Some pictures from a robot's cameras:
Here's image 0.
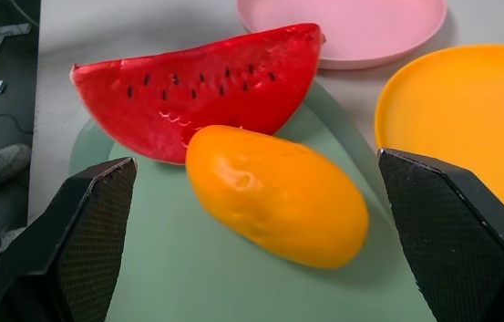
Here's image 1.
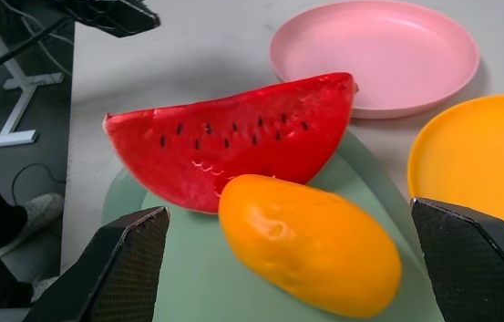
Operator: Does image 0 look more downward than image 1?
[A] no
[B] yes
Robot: [B] yes
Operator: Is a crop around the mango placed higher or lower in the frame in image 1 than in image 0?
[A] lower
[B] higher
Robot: [A] lower
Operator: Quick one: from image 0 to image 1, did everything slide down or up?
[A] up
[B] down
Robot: [B] down
